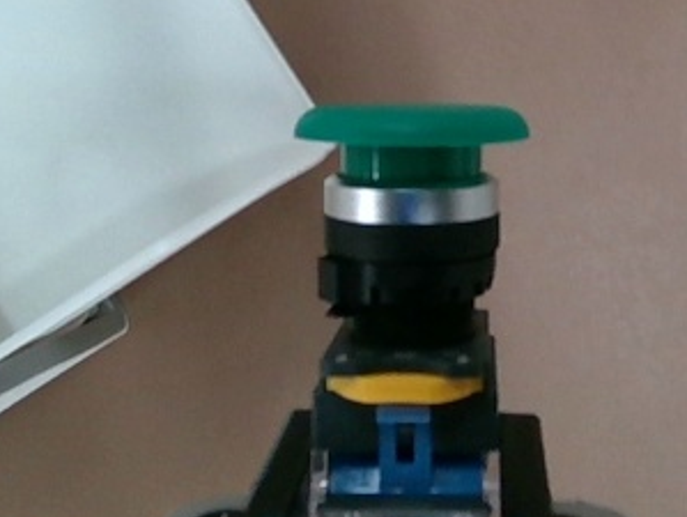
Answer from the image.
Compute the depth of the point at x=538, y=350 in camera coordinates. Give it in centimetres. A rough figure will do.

I'd estimate 47 cm.

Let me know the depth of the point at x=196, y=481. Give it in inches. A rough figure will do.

The depth is 20 in.

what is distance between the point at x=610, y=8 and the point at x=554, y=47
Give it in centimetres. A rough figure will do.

The distance is about 4 cm.

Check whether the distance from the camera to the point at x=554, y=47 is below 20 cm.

no

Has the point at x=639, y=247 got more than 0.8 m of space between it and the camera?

no

